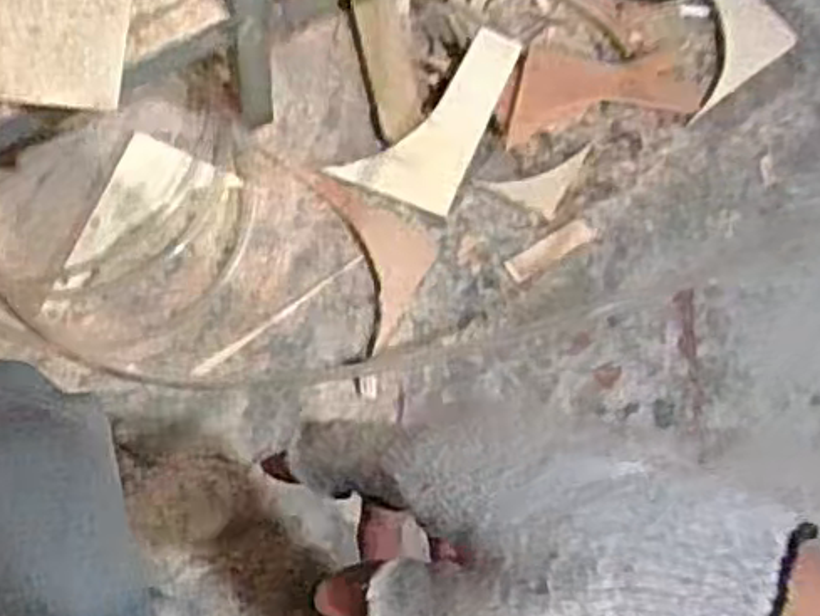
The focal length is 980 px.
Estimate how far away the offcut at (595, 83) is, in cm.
75.0
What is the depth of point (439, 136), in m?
0.727
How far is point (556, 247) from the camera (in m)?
0.725
